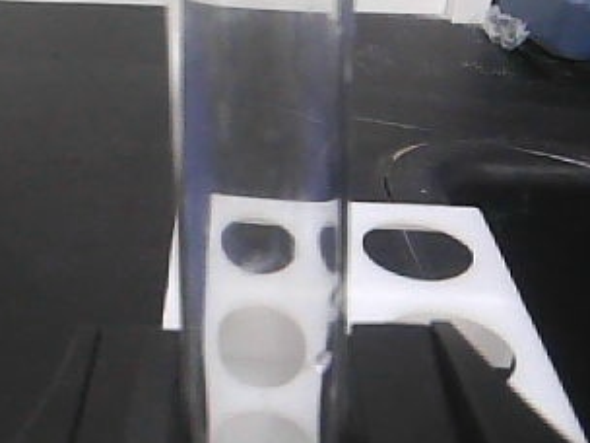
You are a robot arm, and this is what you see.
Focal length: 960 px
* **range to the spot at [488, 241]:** 21.1 centimeters
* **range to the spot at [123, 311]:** 33.3 centimeters
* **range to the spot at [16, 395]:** 29.5 centimeters
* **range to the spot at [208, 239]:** 9.7 centimeters
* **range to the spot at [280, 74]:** 9.0 centimeters
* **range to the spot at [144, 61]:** 52.5 centimeters
